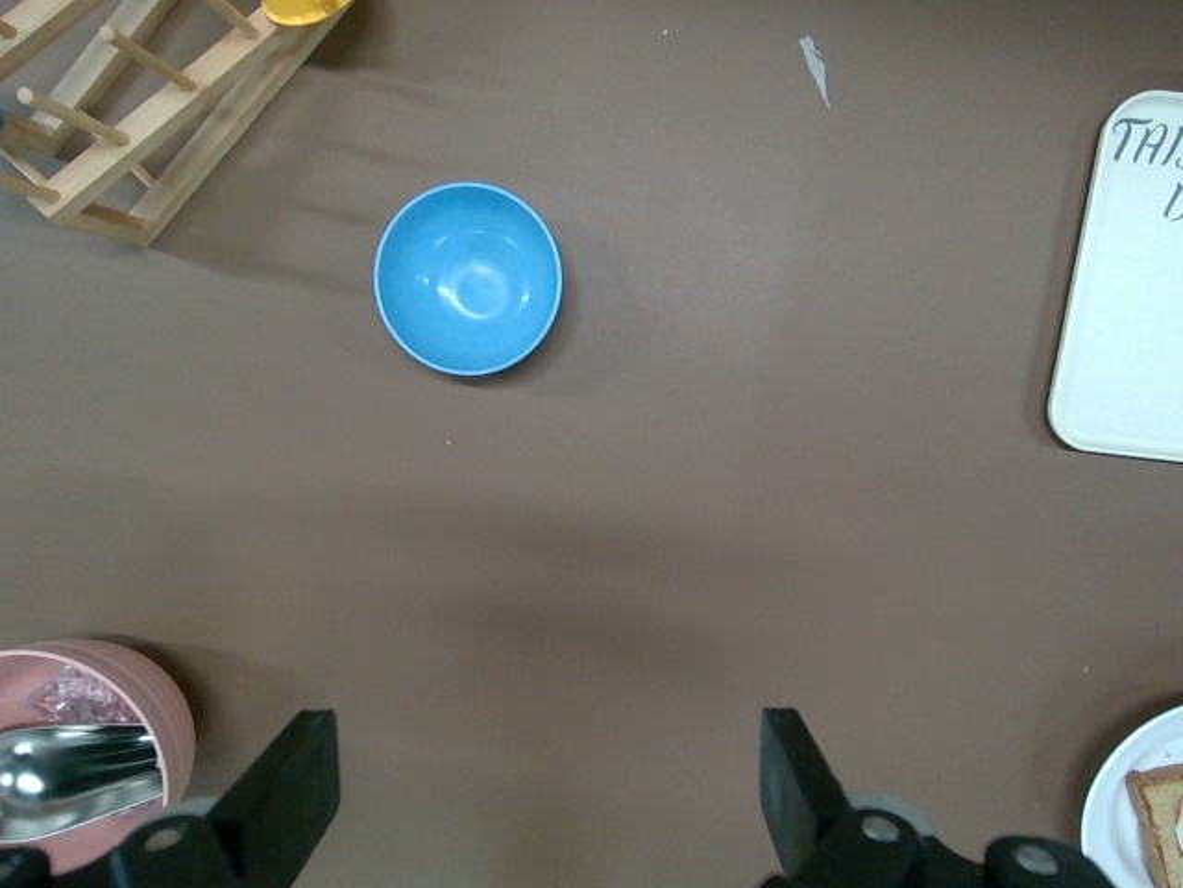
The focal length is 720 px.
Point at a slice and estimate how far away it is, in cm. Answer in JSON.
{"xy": [1156, 837], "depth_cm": 55.9}
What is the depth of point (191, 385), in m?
0.577
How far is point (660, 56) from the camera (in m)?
0.535
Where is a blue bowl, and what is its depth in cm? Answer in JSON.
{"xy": [466, 267], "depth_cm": 54.3}
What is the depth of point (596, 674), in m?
0.593
